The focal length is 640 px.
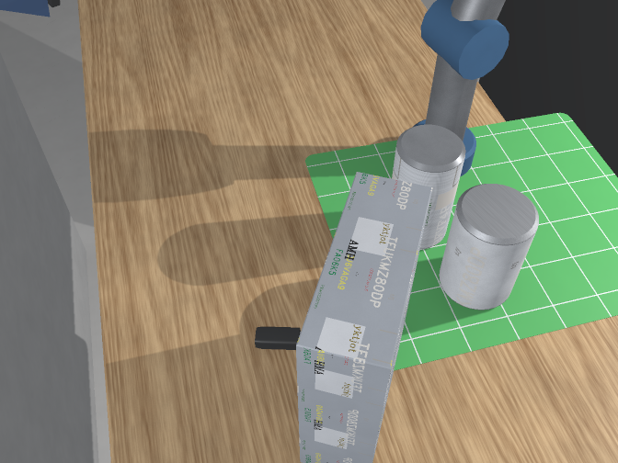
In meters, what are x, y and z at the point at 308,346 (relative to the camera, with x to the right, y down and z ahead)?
(0.000, 0.069, 0.384)

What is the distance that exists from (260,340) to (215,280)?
9.4cm

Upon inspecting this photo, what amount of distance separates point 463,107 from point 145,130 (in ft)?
1.262

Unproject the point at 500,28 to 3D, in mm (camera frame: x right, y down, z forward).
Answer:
(183, -194, 603)

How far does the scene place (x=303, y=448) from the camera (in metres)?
0.507

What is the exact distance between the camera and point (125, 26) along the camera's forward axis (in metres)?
0.946

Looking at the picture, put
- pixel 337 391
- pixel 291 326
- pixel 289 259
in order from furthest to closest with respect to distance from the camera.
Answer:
1. pixel 289 259
2. pixel 291 326
3. pixel 337 391

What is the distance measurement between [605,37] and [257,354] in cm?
86.1

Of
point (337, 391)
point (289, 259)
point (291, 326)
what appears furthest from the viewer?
point (289, 259)

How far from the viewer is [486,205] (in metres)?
0.568

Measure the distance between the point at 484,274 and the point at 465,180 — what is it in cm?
19.3

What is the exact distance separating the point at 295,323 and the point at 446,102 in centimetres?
28.2

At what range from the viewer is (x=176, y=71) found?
0.877m

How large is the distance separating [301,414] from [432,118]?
38.0cm

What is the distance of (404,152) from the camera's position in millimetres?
596

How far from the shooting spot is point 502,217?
559mm

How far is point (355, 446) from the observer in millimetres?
474

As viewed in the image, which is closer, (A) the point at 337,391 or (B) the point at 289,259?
(A) the point at 337,391

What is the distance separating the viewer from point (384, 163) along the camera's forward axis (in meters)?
0.761

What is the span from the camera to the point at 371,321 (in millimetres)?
396

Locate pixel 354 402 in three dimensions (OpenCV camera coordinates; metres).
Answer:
(0.030, 0.113, 0.421)

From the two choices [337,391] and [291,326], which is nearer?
[337,391]
